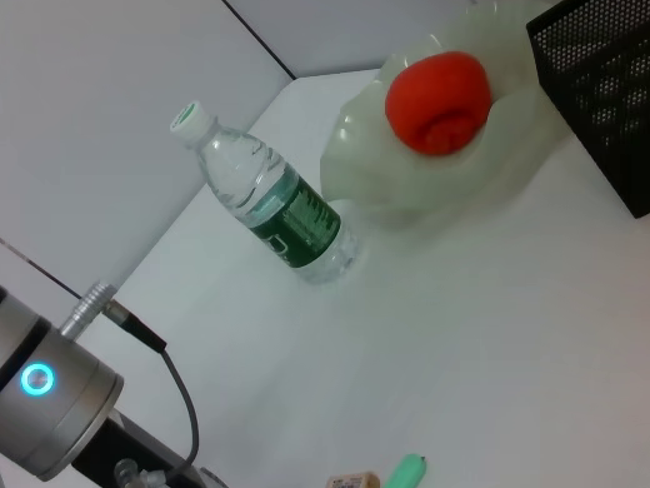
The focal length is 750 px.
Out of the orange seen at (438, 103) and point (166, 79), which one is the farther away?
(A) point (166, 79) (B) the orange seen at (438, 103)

A

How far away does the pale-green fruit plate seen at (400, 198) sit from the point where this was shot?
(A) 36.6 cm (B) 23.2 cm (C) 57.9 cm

C

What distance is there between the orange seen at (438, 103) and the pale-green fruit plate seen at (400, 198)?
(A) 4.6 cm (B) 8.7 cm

B

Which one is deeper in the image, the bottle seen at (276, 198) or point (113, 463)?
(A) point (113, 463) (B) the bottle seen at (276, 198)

B

